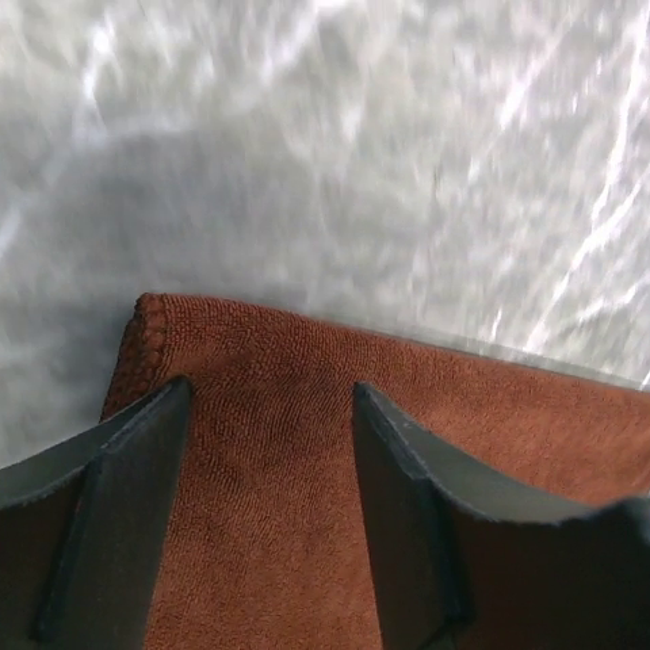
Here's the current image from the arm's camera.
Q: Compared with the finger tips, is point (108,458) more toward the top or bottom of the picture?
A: Point (108,458) is closer to the bottom edge than the finger tips.
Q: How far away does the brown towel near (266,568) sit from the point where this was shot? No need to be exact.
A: I'd say 183 mm.
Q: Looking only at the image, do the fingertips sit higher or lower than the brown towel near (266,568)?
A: In the image, the fingertips appear higher than the brown towel near (266,568).
